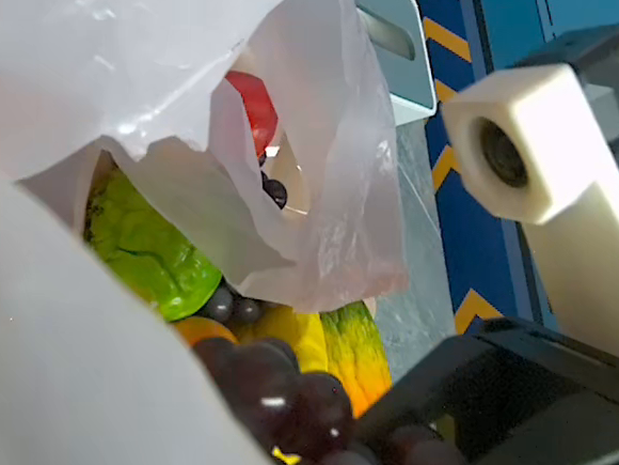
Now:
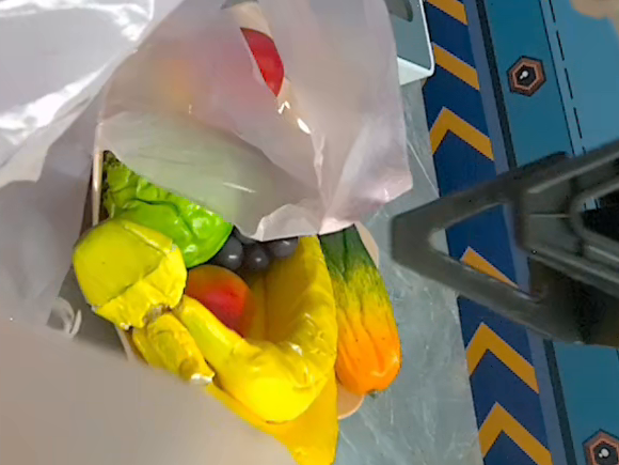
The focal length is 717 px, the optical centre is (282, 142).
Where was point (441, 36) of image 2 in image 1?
[444, 73]
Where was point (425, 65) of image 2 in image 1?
[426, 104]
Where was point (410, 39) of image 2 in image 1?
[411, 79]
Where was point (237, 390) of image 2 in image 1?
hidden
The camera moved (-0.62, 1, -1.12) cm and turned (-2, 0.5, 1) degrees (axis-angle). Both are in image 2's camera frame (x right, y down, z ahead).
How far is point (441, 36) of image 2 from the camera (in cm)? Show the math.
In image 1: (444, 73)
Lens distortion: small, but non-square pixels can throw off triangulation
Depth: about 91.6 cm
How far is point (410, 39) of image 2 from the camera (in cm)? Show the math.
In image 1: (411, 79)
Lens distortion: small, but non-square pixels can throw off triangulation
Depth: about 68.0 cm
